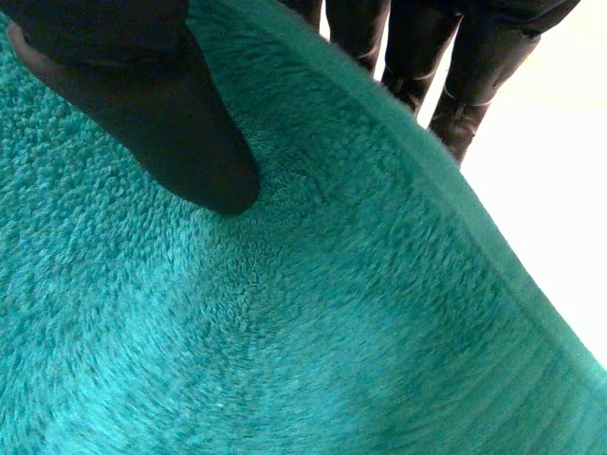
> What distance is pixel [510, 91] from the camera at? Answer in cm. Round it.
53 cm
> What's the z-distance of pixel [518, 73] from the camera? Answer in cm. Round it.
51 cm
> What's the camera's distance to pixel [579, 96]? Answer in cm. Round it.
48 cm
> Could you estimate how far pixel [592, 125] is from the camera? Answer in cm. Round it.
44 cm
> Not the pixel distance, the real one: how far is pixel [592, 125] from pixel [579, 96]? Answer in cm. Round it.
6 cm
